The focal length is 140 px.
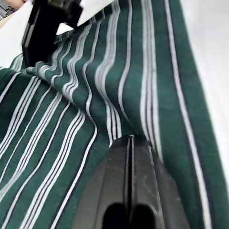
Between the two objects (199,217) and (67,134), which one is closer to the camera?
(199,217)

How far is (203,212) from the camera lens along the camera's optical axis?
0.07m

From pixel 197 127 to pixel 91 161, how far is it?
0.07 metres

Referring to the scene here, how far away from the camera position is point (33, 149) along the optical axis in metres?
0.13

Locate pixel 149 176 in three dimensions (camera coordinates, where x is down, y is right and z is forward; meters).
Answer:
(0.026, 0.014, 0.058)

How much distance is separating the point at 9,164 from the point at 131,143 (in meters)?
0.12

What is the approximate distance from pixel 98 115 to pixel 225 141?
0.09m

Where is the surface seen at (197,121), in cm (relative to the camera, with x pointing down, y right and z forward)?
(0.5, 5.3, 8.9)

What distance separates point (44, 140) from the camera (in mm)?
132

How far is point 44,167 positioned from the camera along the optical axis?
11.5cm

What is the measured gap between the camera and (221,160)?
76 mm

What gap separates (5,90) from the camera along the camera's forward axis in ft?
0.55

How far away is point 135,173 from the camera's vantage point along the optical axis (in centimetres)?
5.9

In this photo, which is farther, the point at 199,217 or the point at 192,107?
the point at 192,107

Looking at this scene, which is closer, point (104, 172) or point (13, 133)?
point (104, 172)

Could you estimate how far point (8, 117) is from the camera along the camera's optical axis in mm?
160

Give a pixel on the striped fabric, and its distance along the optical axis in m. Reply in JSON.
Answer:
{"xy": [66, 124], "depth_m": 0.130}

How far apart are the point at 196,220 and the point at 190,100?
0.07 metres
